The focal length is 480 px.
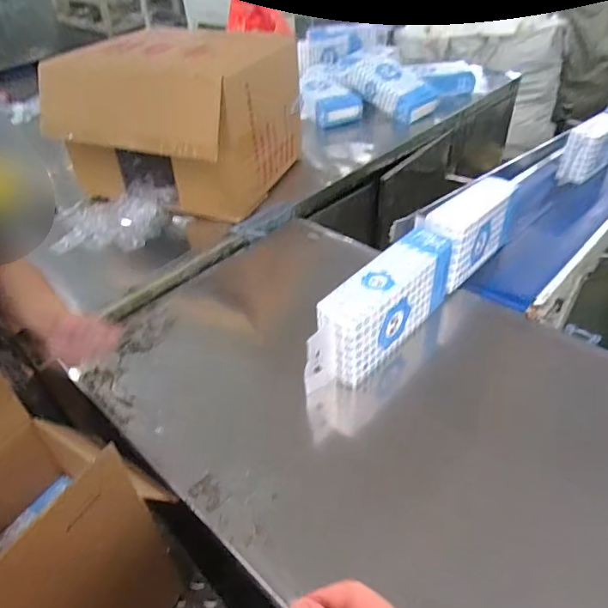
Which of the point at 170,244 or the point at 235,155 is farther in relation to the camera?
the point at 170,244

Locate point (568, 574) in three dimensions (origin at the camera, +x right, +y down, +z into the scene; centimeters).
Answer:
(34.7, 35.5, 62.8)

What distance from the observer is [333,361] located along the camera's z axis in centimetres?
88.3

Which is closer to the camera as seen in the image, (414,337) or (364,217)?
(414,337)

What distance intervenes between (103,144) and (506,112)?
185.1 centimetres

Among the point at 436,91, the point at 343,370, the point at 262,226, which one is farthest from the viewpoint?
the point at 436,91

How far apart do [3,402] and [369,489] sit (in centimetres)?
64.2

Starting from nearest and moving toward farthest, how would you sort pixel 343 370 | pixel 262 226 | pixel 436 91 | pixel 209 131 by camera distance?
1. pixel 343 370
2. pixel 209 131
3. pixel 262 226
4. pixel 436 91

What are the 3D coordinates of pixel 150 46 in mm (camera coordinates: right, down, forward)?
(-434, -728, 1352)

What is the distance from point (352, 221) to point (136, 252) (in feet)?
2.46

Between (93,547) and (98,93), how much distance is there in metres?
1.19

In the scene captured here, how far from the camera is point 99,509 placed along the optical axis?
0.60m

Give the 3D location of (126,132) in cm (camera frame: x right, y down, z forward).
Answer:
(-52.9, -51.1, 142.6)

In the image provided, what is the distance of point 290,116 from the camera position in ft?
4.78

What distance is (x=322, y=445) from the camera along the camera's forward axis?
985 millimetres

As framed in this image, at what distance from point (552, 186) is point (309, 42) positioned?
4.958ft

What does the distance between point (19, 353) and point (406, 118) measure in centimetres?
153.0

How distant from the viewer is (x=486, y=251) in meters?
1.15

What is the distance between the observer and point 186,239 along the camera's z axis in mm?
1412

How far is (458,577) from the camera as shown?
0.62 m

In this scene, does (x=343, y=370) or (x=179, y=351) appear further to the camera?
(x=179, y=351)

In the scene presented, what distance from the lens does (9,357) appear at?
2.919 ft

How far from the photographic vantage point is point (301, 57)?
231.2 cm
